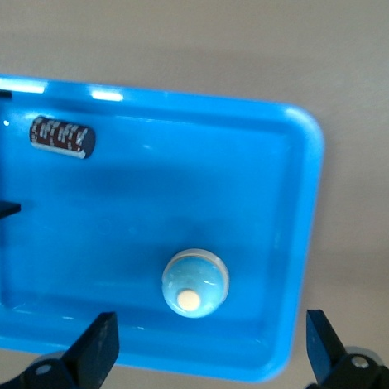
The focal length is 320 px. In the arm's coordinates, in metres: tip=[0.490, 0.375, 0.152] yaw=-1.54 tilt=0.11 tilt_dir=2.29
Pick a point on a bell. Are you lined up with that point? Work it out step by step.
Bell: at (195, 281)
Where the gripper would land: (233, 232)
Offset right in the picture ≈ -0.031 m
Offset up in the picture ≈ -0.035 m
Picture right, in the arm's axes = (cos(yaw), sin(yaw)) = (cos(-1.54), sin(-1.54)) = (0.031, -1.000)
Picture up, in the arm's axes = (-sin(yaw), cos(yaw)) = (1.000, 0.031)
Move = offset right × picture right + offset up × picture up = -0.031 × (0.031, -1.000) + (-0.035) × (1.000, 0.031) = (-0.036, 0.030) m
New position = tip + move = (0.490, 0.375) + (-0.036, 0.030) = (0.454, 0.405) m
Length of the move = √((-0.036)² + 0.030²) = 0.047 m
Lined up (within 0.02 m)? 0.047 ≥ 0.02, so no
